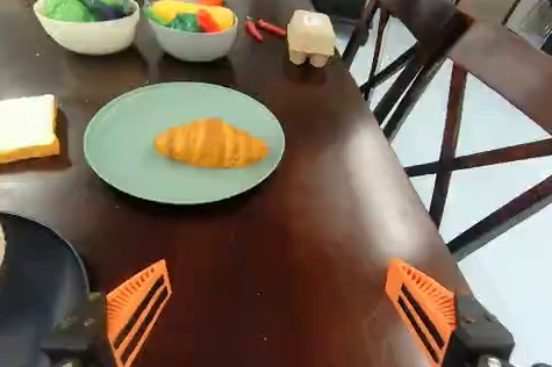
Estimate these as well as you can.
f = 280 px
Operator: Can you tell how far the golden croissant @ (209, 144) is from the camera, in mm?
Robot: around 339 millimetres
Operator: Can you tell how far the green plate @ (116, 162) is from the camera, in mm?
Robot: around 334 millimetres
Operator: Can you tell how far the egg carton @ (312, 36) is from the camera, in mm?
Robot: around 551 millimetres
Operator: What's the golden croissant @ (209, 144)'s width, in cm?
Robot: around 6 centimetres
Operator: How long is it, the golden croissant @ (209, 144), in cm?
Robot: around 14 centimetres
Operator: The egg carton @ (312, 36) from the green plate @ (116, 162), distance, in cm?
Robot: around 45 centimetres
